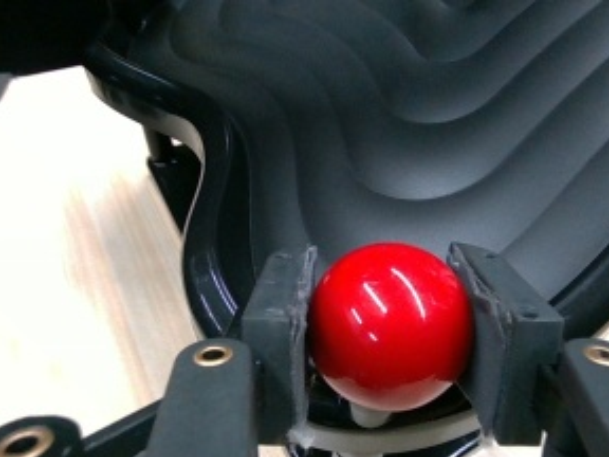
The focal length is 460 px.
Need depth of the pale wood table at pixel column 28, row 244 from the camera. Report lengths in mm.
around 276mm
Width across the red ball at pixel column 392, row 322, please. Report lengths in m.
around 0.029m
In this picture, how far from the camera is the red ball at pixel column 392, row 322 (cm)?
around 8.1cm
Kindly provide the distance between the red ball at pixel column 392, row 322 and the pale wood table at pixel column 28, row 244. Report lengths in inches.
around 11.0in
